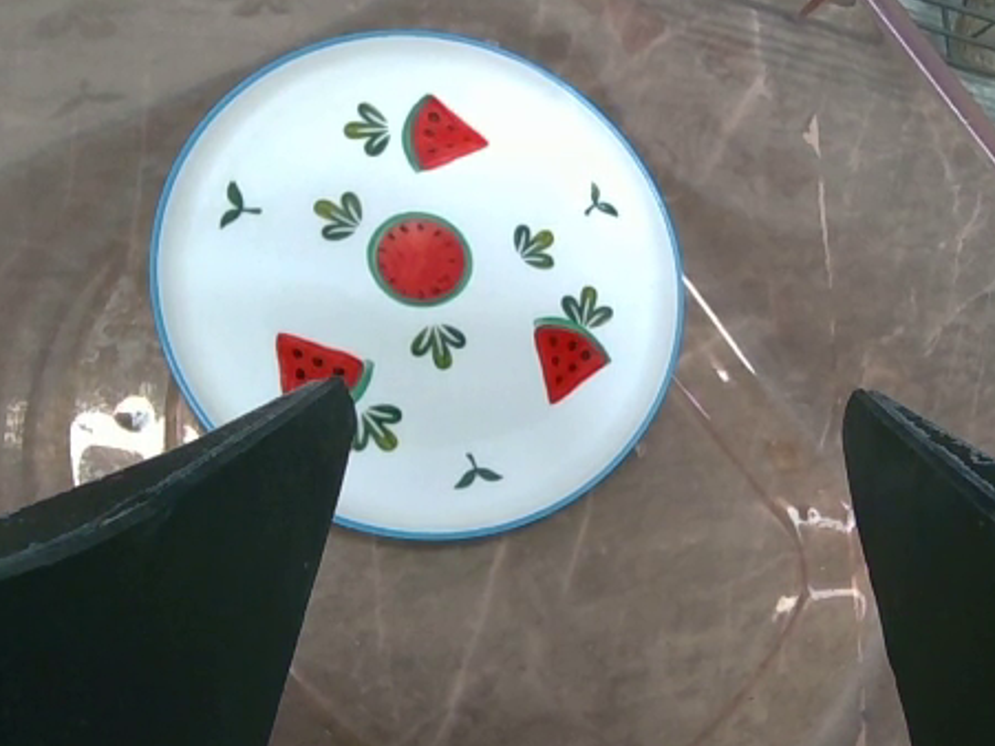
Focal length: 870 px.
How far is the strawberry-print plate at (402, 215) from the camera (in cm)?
33.8
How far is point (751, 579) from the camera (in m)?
0.380
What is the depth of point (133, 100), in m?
0.331
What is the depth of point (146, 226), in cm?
32.1
